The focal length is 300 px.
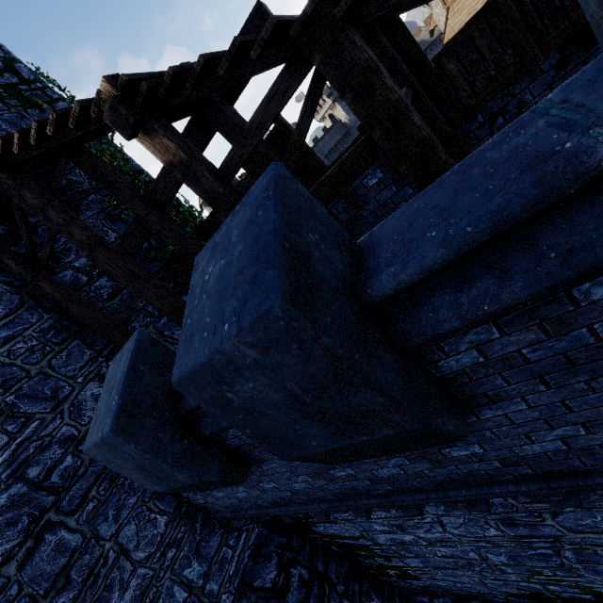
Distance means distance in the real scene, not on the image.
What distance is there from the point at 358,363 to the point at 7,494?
22.2 ft

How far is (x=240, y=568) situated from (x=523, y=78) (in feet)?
33.5

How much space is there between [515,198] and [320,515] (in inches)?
250

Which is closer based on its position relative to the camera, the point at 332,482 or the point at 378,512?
the point at 332,482

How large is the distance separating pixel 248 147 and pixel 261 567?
27.9 feet

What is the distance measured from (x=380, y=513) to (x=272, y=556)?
3.40 m

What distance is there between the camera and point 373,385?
170 centimetres

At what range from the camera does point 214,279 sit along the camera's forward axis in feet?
7.67

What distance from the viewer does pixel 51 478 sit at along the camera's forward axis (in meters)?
5.38

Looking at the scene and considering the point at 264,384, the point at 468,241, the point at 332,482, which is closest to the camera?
the point at 468,241

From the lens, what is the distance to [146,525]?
595cm

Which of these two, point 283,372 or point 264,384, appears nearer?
point 283,372

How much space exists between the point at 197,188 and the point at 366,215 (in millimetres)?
3195

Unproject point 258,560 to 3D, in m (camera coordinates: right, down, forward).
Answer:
(-0.99, 5.95, 6.94)

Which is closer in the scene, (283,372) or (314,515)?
(283,372)

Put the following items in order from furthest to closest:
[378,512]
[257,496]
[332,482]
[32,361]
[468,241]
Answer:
[32,361], [378,512], [257,496], [332,482], [468,241]

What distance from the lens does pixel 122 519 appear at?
576cm

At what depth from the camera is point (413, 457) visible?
119 inches

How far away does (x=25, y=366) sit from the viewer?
5777mm

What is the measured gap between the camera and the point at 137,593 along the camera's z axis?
5.47 metres

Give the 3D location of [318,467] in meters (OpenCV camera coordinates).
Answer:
(0.22, 2.06, 3.73)

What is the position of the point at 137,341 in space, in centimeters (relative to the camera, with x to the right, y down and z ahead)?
(-213, 52, 391)

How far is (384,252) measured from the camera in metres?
2.15
